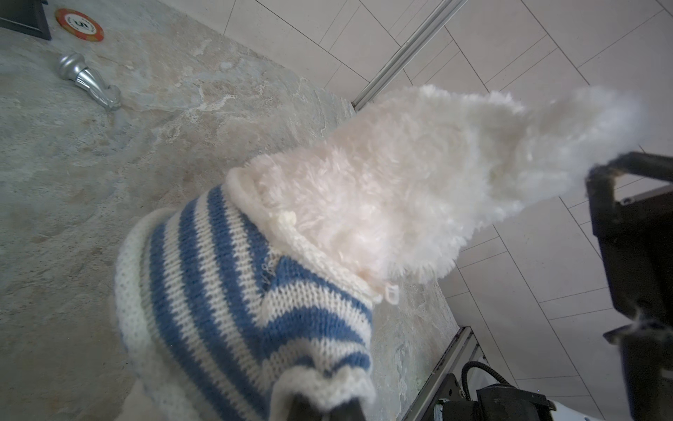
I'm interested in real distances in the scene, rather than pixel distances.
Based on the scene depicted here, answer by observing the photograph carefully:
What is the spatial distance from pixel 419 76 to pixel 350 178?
0.76 m

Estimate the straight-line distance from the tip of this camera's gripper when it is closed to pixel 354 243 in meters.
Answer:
0.04

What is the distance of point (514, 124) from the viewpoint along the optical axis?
3.81 inches

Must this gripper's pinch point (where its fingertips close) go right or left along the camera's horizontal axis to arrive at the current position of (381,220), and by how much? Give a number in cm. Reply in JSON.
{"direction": "right", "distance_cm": 2.5}

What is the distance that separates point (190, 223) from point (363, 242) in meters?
0.07

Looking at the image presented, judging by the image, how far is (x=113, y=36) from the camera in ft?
1.00

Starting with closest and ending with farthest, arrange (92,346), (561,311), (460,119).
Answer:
1. (460,119)
2. (92,346)
3. (561,311)

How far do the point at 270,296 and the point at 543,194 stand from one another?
120 millimetres

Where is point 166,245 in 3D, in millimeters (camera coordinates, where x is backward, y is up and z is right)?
(-95, -8, -64)

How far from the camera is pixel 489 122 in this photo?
0.10m

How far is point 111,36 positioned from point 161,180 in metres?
0.21

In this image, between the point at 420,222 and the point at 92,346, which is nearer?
the point at 420,222

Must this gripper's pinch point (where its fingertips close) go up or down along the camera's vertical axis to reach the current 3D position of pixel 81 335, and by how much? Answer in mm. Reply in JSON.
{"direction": "down", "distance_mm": 28}

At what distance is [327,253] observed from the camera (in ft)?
0.29

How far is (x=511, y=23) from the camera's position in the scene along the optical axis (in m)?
0.55

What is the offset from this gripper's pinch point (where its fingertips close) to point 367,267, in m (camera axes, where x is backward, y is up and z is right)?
(-0.004, 0.034, 0.018)

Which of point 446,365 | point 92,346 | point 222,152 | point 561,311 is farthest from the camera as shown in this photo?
point 561,311

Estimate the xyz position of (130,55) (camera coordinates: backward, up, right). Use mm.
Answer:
(-312, 210, -257)

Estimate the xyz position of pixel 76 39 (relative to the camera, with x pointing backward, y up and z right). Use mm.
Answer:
(-274, 202, -288)

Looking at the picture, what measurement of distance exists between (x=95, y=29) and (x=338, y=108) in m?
0.52

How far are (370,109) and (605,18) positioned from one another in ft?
2.32

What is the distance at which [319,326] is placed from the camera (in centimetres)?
7.7

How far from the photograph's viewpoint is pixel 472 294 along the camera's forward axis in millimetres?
644

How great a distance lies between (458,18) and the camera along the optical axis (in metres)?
0.62

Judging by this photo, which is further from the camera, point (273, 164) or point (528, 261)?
point (528, 261)

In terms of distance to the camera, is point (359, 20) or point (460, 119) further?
point (359, 20)

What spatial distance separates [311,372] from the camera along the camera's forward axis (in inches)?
2.81
